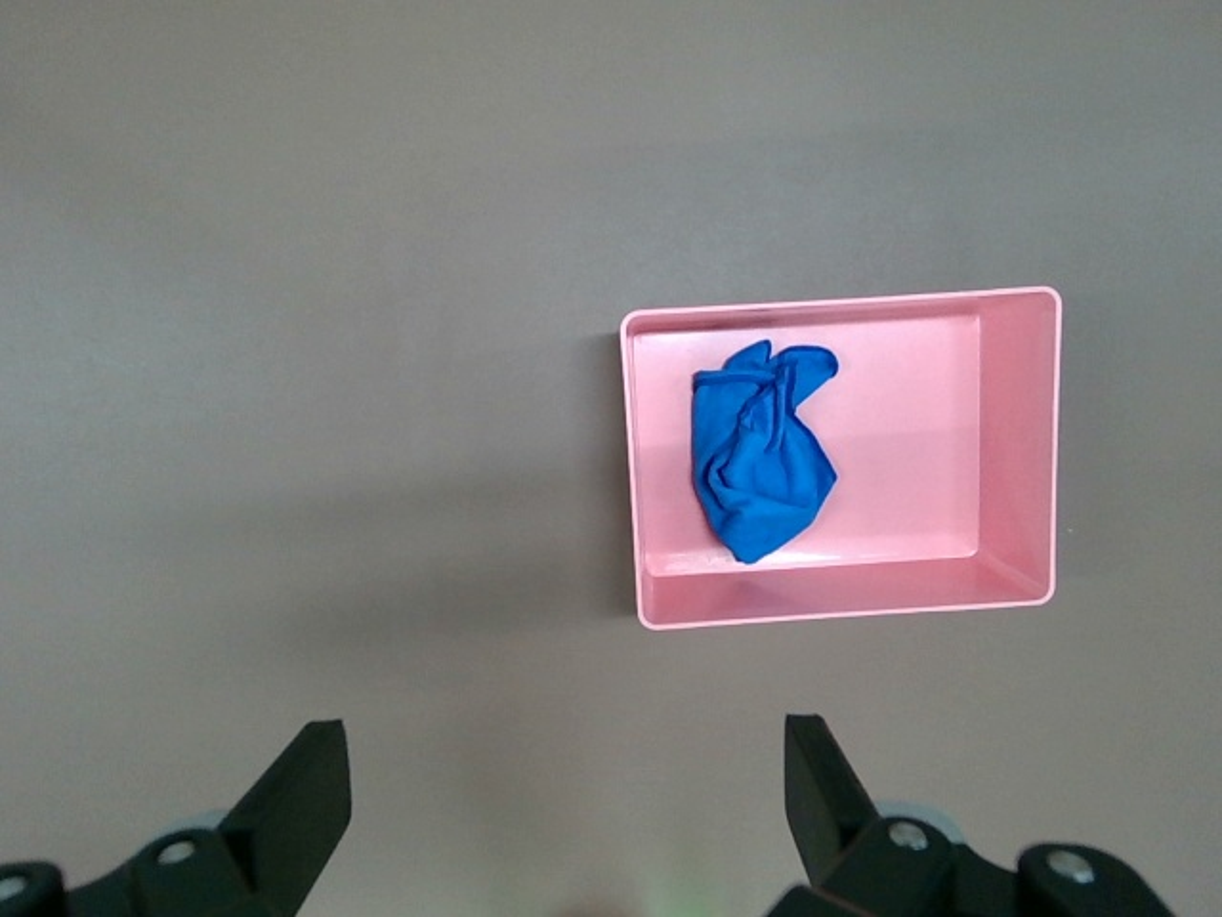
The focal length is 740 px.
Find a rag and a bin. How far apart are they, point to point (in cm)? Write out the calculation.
Rag: pixel (758, 449), depth ≈ 62.0 cm
Bin: pixel (1012, 459), depth ≈ 59.8 cm
Offset in the image plane ≈ 20.4 cm
Depth offset = 62.0 - 59.8 = 2.2 cm
Distance = sqrt(offset in the image plane^2 + depth offset^2) = sqrt(20.4^2 + 2.2^2) = 20.5 cm
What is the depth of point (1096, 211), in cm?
61.0
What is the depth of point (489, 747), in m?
0.689
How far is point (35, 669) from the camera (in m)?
0.680
